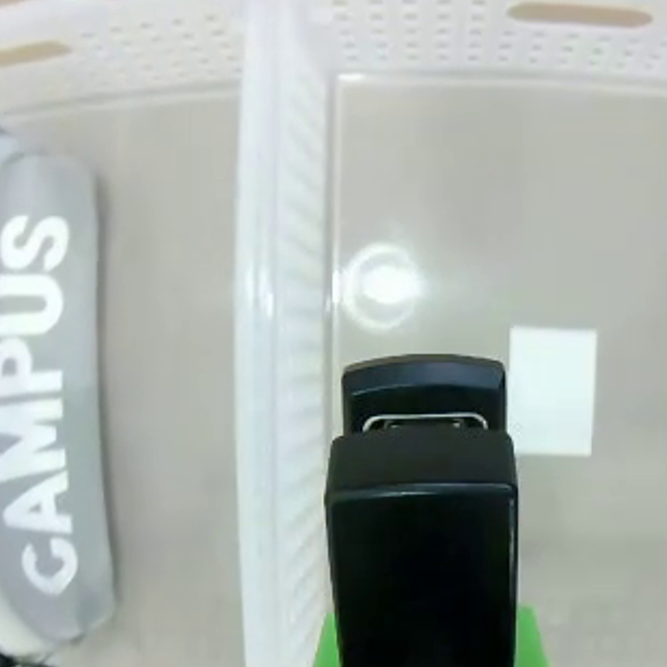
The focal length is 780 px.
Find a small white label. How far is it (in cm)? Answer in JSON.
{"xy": [551, 422], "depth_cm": 31.5}
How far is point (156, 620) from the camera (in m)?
0.327
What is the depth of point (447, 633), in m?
0.107
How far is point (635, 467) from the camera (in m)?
0.316
